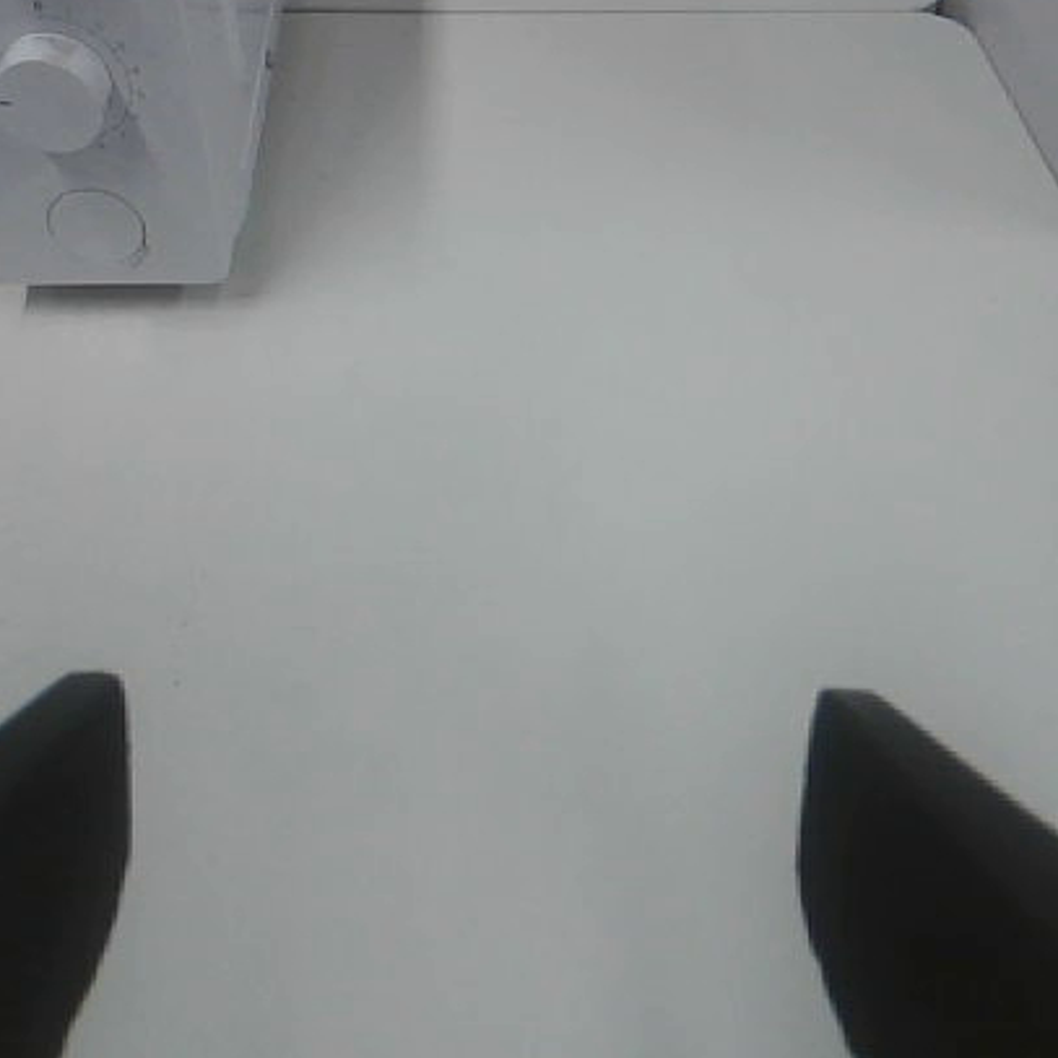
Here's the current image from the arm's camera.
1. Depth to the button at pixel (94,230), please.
It's about 49.4cm away.
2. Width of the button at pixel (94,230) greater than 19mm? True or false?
true
